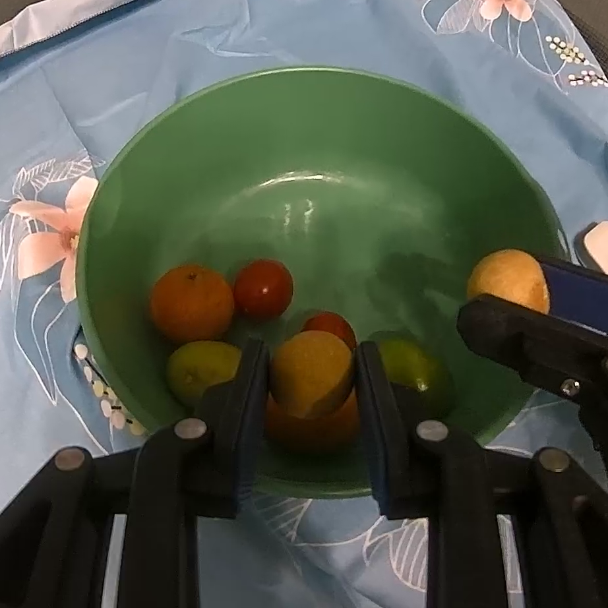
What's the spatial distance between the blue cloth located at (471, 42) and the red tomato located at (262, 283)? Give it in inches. Roughly 16.3 in
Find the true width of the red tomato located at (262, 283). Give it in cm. Roughly 2.9 cm
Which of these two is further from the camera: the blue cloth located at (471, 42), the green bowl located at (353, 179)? The blue cloth
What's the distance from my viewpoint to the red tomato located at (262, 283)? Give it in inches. Roughly 7.6 in
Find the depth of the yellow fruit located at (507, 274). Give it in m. Roughly 0.106 m
